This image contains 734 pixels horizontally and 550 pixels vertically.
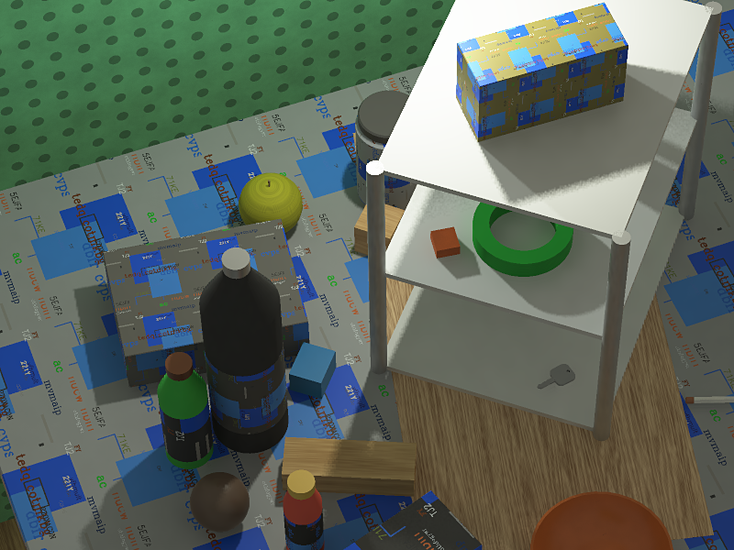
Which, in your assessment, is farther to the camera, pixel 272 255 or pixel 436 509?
pixel 272 255

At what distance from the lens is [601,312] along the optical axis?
287.6cm

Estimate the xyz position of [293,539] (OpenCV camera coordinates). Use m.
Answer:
(-0.081, 0.291, 2.875)

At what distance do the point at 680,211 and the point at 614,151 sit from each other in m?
0.424

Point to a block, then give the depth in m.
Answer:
[445, 242], 2.920 m

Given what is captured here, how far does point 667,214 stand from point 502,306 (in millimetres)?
389

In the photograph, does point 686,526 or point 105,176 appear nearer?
point 686,526

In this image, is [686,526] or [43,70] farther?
[43,70]

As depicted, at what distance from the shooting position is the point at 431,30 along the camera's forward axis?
3431 millimetres

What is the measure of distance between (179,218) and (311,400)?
317 mm

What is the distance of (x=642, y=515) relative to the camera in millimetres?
2904

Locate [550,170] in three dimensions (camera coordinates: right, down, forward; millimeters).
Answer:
(194, -111, 2765)

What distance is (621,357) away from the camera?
3060mm

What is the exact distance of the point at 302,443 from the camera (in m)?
2.963

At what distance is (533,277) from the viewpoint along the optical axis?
2.906 m

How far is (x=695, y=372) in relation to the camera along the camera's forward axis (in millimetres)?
3055

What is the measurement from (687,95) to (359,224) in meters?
0.480

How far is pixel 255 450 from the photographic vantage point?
2.993 metres
